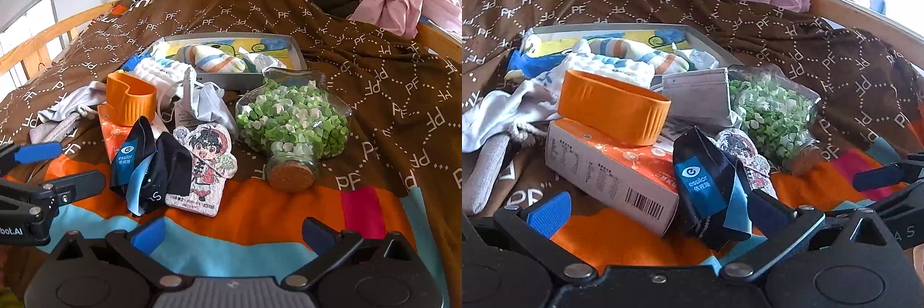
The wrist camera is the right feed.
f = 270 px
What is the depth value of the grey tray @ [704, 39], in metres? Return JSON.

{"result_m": 0.540}

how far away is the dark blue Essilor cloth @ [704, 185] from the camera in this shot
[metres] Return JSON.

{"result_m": 0.190}

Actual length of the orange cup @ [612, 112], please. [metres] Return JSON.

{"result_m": 0.095}

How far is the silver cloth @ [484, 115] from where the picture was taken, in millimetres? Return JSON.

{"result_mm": 194}

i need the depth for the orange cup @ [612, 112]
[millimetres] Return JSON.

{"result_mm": 221}

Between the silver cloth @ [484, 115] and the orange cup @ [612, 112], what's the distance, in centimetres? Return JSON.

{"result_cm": 11.0}

